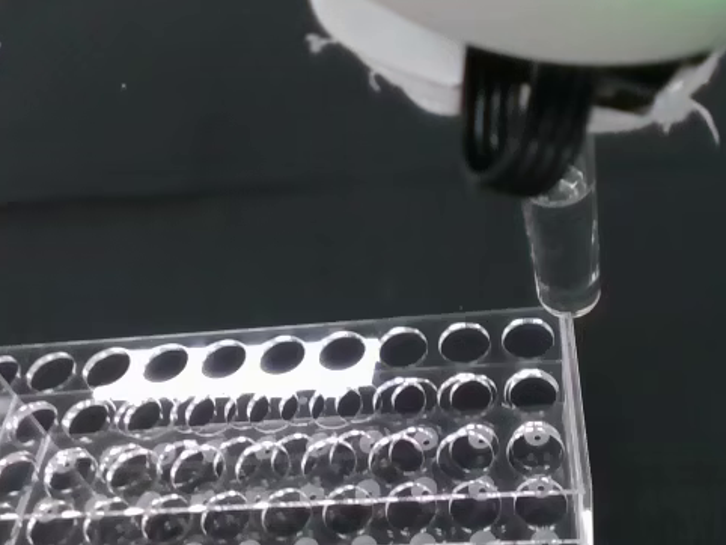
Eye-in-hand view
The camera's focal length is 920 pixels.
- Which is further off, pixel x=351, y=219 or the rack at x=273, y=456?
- pixel x=351, y=219
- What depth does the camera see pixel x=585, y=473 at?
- Estimated at 29.7cm.
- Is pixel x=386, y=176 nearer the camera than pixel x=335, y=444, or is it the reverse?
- I'd say pixel x=335, y=444.
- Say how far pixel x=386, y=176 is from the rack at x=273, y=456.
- roughly 21.4cm
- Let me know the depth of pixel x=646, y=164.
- Looks like 49.2cm.
